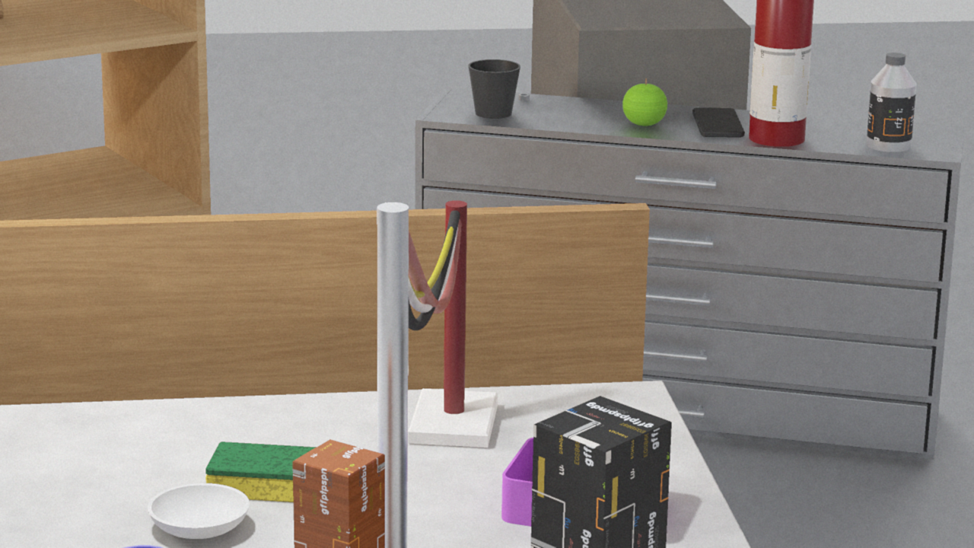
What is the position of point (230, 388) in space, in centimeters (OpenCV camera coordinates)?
(-25.4, 11.3, 222.6)

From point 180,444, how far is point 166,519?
16.1 cm

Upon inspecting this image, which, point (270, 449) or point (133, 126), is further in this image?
point (133, 126)

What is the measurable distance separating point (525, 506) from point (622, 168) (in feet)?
5.763

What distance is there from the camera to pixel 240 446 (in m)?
1.910

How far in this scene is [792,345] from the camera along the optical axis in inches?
140.80

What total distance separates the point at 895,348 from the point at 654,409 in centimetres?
155.3

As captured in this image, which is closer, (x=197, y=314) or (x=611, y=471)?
(x=611, y=471)

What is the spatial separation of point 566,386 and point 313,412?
0.242 meters

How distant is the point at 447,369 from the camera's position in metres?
1.998

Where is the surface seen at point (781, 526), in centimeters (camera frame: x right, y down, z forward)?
(43.9, 37.7, 336.5)

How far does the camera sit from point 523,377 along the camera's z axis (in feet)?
7.427

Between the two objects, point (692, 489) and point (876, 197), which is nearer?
point (692, 489)

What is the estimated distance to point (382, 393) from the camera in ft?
5.140

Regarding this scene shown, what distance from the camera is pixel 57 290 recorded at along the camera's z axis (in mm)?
2168

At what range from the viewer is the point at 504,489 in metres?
1.834

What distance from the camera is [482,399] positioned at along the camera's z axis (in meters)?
2.044

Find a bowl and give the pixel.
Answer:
(198, 510)
